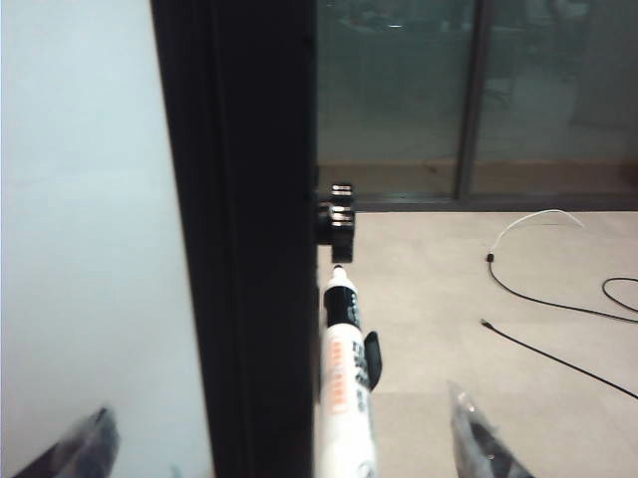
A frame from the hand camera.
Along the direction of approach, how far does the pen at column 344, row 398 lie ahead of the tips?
22 millimetres

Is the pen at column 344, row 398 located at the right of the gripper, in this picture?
yes

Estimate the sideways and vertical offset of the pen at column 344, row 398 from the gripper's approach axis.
right 14 millimetres; down 22 millimetres

